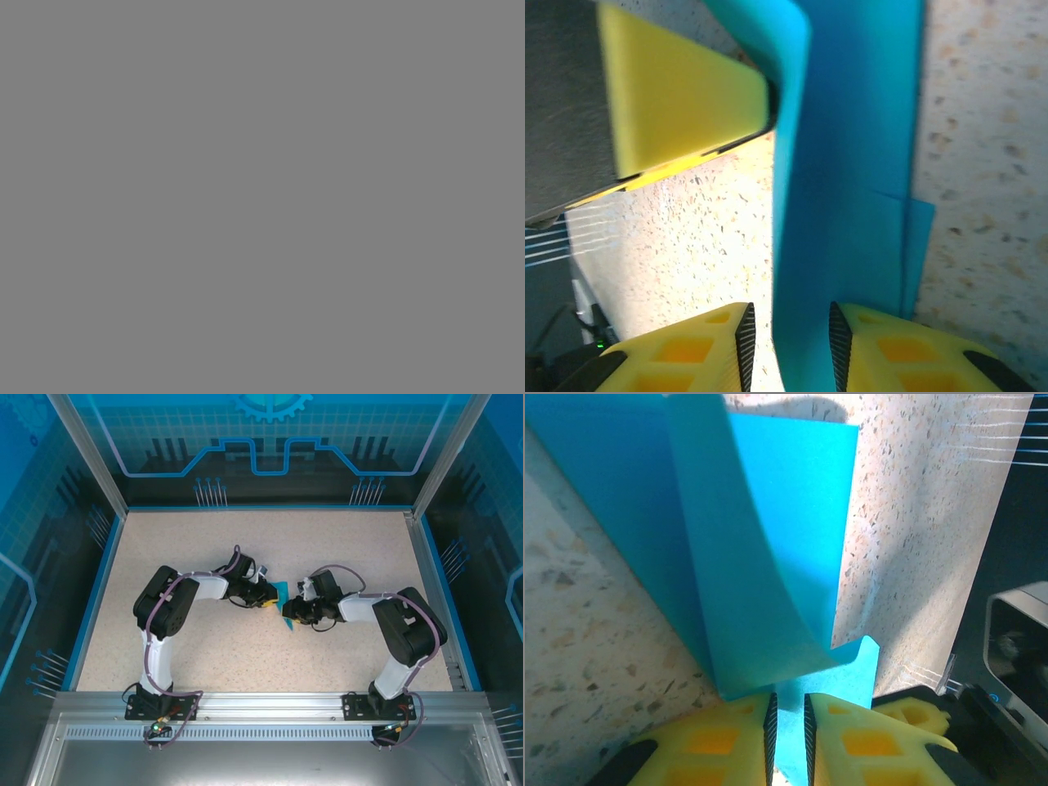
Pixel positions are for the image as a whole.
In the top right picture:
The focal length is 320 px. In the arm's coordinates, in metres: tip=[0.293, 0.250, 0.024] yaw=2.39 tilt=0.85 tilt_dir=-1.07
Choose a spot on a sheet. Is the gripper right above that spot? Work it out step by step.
Sheet: at (852, 163)
Spot straight below the gripper: (803, 311)
Offset right in the image ~ 0.010 m
Offset up in the image ~ 0.045 m
Image right, in the arm's axes = (cos(yaw), sin(yaw)) = (cos(2.39), sin(2.39)) = (-0.731, 0.683)
Image up, in the arm's axes = (-sin(yaw), cos(yaw)) = (-0.683, -0.731)
Move = offset right * image right + offset up * image up = 0.010 * (-0.731, 0.683) + 0.045 * (-0.683, -0.731) = (-0.038, -0.026) m
Target = tip + move = (0.293, 0.250) + (-0.038, -0.026) = (0.255, 0.224) m
Distance to move = sqrt((-0.038)**2 + (-0.026)**2) = 0.046 m
Lined up (within 0.02 m)? 0.046 >= 0.02, so no
